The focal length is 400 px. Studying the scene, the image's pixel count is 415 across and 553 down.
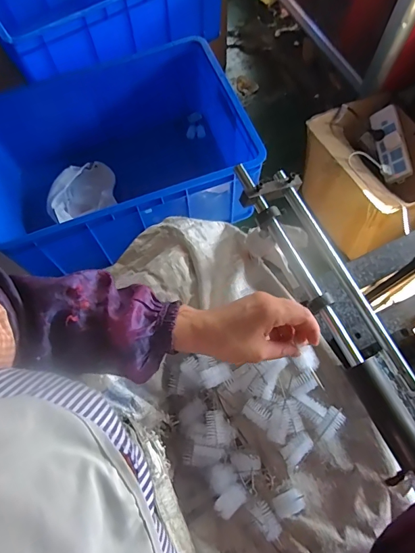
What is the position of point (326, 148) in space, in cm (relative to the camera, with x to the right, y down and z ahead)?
(36.2, -38.9, 120.3)

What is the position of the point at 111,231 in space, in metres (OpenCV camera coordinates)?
(-0.215, -0.100, 0.894)

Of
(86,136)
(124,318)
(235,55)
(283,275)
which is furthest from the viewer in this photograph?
(235,55)

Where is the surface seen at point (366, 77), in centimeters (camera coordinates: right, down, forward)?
(53.3, -66.4, 132.1)

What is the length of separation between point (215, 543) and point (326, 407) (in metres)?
0.228

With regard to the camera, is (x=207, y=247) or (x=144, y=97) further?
(x=144, y=97)

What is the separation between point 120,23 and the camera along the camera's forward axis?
1.051m

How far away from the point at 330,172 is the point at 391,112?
27.3 cm

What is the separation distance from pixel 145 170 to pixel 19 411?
1070 mm

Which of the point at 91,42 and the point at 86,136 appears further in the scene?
the point at 86,136

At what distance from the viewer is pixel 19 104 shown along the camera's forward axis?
3.341 ft

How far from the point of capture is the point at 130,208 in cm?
85.6

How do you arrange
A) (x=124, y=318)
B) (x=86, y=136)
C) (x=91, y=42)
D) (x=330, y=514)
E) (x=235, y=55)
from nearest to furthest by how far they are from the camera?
(x=124, y=318), (x=330, y=514), (x=91, y=42), (x=86, y=136), (x=235, y=55)

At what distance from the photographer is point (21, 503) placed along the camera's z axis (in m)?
0.192

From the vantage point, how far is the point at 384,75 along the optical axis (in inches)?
49.52

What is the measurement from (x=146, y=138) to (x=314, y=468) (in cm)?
99.7

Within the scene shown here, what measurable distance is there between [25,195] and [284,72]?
1.132 metres

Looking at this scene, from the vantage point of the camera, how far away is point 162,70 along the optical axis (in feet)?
3.472

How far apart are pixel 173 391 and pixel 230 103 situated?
2.292 feet

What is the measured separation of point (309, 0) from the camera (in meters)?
1.511

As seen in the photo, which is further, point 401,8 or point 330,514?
point 401,8

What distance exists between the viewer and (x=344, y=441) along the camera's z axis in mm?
532

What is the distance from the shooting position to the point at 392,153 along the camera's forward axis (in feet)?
3.950
